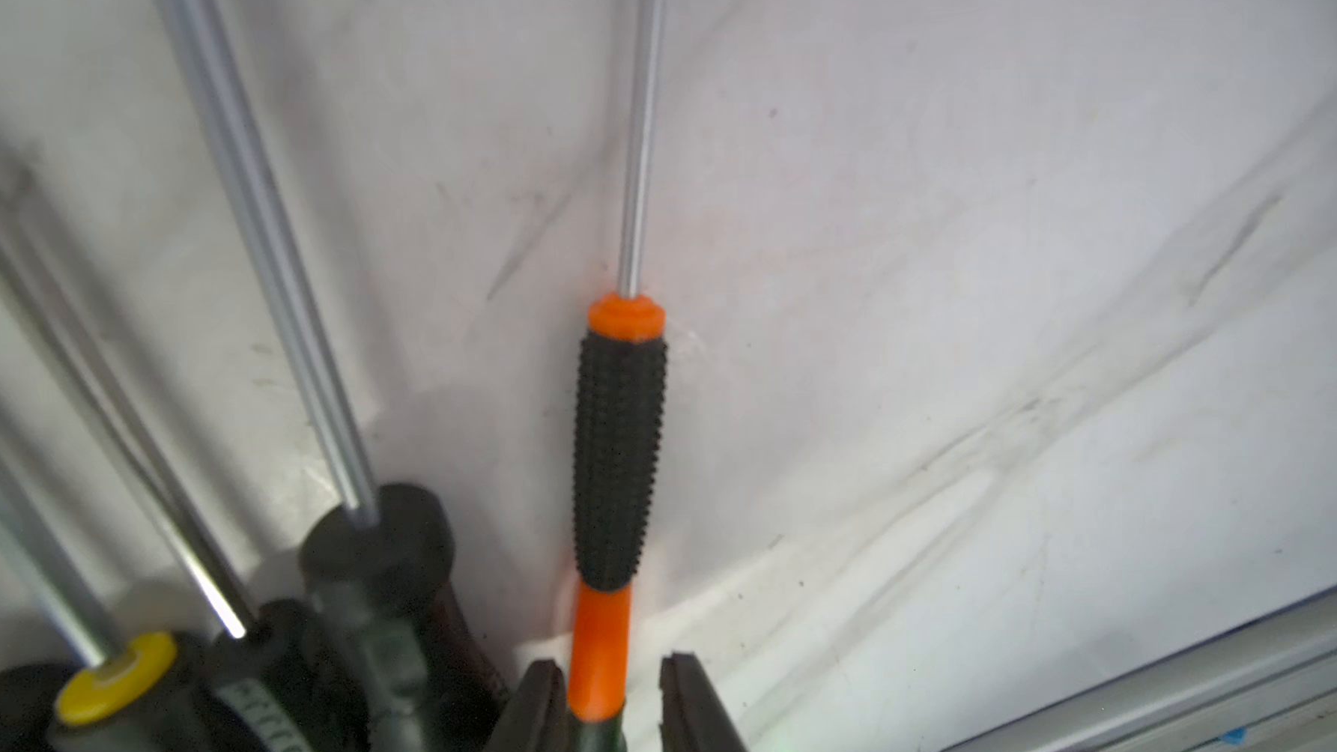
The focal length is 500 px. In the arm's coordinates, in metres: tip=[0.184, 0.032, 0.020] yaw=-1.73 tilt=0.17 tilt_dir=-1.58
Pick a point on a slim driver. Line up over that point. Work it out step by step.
Slim driver: pixel (619, 458)
Spot straight below the gripper: (614, 689)
Error right in the picture ≈ 0.001 m
Error up in the picture ≈ 0.047 m
Picture right, in the arm's axes = (cos(yaw), sin(yaw)) = (cos(-1.73), sin(-1.73)) = (-0.159, -0.987)
Picture up, in the arm's axes = (-sin(yaw), cos(yaw)) = (0.987, -0.159)
Move = error right · picture right + error up · picture up = 0.001 · (-0.159, -0.987) + 0.047 · (0.987, -0.159) = (0.046, -0.008) m
Target = tip + move = (0.184, 0.032) + (0.046, -0.008) = (0.230, 0.024) m
Distance to move = √(0.046² + (-0.008)²) = 0.047 m
Lined up already (within 0.02 m)? 0.047 ≥ 0.02, so no
